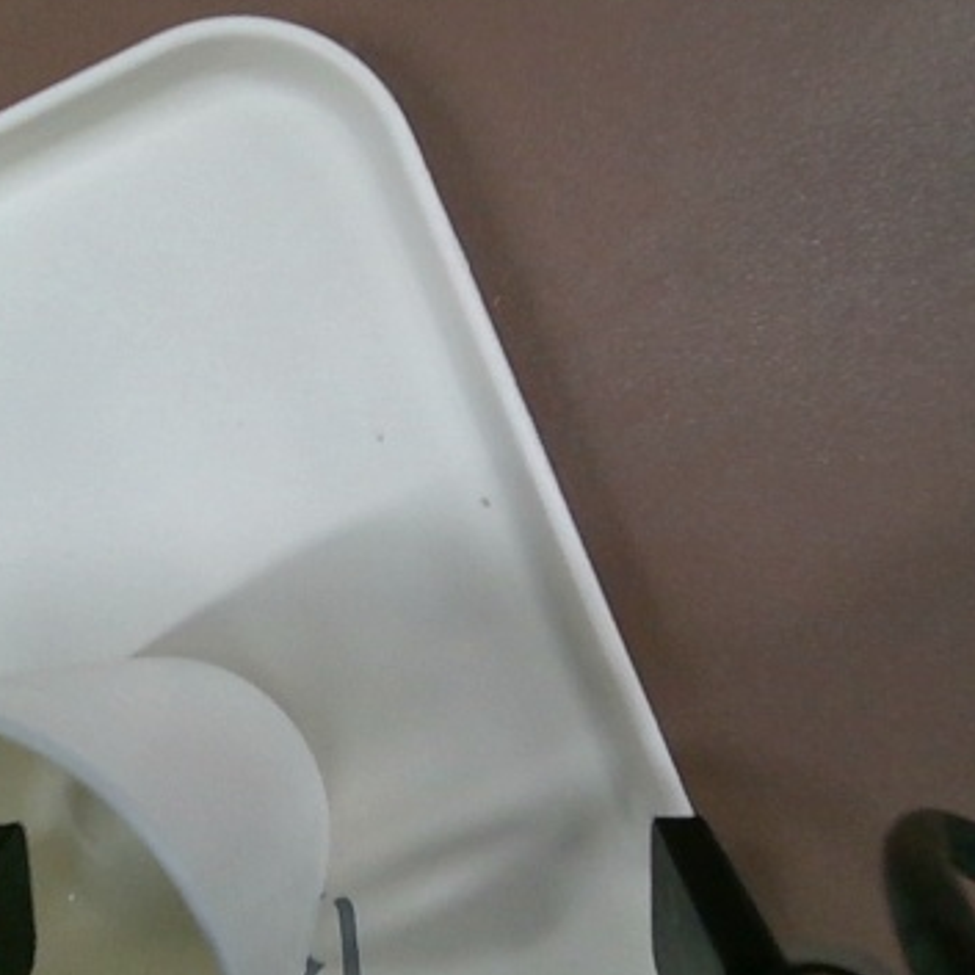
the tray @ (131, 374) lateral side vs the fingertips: Left
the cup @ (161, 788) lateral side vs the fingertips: Left
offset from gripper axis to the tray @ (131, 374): 1.5in to the left and 2.7in up
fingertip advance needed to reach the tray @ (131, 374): 1.5in
